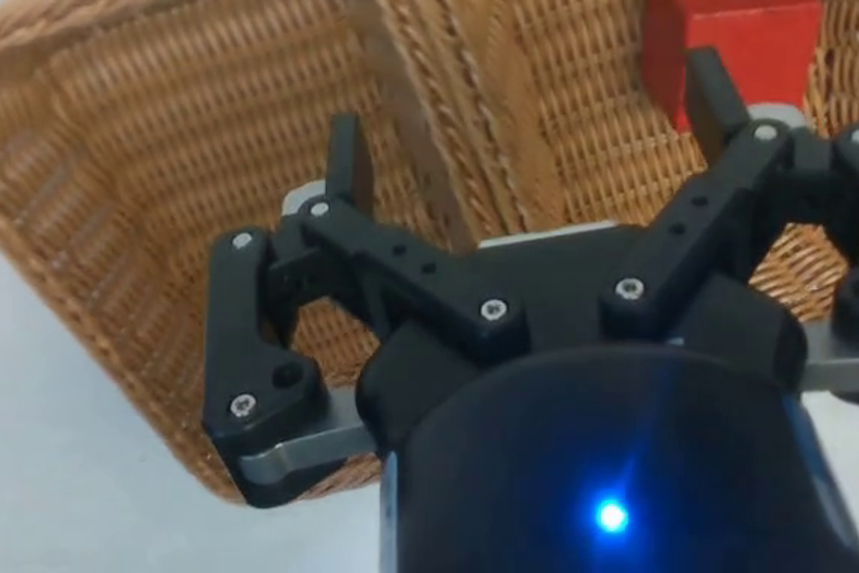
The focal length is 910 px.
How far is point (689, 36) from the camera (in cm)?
34.4
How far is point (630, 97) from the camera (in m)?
0.416
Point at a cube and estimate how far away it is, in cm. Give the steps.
Position in the image: (725, 18)
Edge pixels: (642, 50), (819, 33)
Size in pixels = √((819 − 642)² + (50 − 33)²) = 178 px
Physical size ≈ 7.2 cm
Distance from the camera = focal length × physical size / size in pixels = 910 × 7.2 / 178 = 36.8 cm
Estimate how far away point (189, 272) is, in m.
0.466
